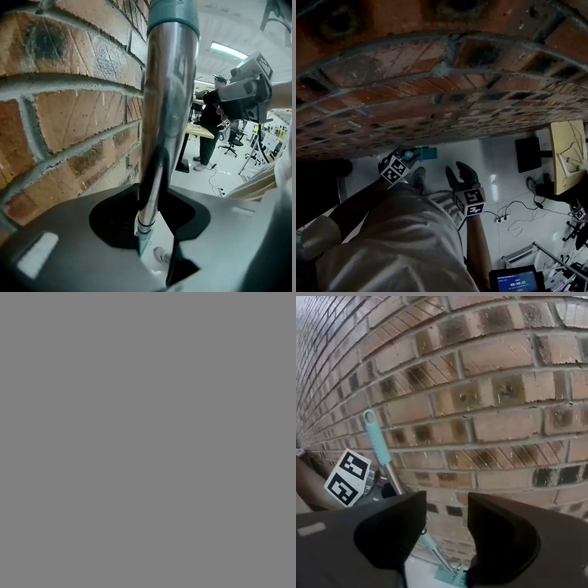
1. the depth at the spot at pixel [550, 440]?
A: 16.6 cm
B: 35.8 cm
A: 16.6 cm
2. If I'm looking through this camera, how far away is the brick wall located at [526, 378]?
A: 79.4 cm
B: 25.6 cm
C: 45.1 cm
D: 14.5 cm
D: 14.5 cm
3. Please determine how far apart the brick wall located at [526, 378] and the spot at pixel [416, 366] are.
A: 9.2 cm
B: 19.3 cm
B: 19.3 cm
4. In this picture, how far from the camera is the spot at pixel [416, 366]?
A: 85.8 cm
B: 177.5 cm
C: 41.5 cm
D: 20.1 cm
D: 20.1 cm
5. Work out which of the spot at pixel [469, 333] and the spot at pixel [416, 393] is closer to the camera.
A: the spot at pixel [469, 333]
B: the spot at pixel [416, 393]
A: the spot at pixel [469, 333]
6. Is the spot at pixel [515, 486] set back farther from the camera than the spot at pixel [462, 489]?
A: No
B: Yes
A: No
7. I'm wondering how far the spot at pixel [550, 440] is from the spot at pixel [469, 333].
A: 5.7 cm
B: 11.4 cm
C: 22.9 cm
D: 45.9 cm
C: 22.9 cm
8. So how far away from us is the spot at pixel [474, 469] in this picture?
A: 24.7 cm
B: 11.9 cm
A: 24.7 cm
